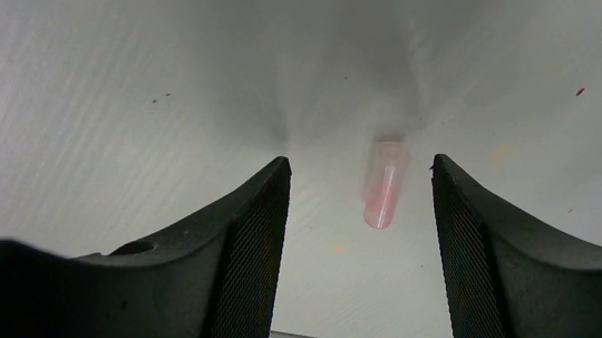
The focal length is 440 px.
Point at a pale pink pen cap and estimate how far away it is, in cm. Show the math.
Position in the image: (385, 184)
Opposite edges: (364, 177), (401, 186)
Size in the image = √((401 - 364)² + (186 - 177)²) = 38 px
Physical size ≈ 1.6 cm
Distance = focal length × physical size / size in the image = 440 × 1.6 / 38 = 18.5 cm
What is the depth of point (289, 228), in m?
0.188
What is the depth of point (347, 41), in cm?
13.1
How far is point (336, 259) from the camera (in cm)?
21.0
